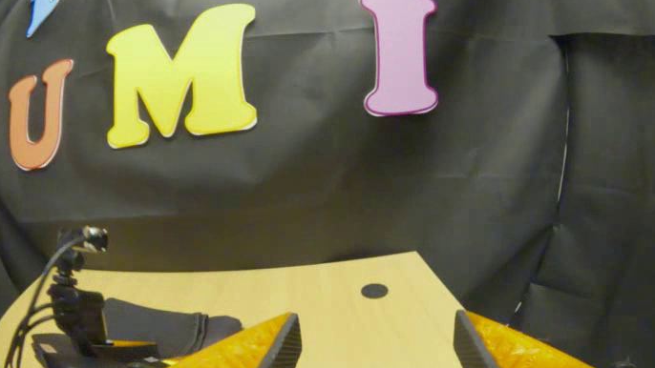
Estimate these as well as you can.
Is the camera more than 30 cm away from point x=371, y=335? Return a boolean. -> true
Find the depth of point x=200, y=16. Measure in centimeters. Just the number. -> 60.3
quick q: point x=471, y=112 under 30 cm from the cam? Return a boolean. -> false
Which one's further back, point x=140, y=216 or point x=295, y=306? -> point x=140, y=216
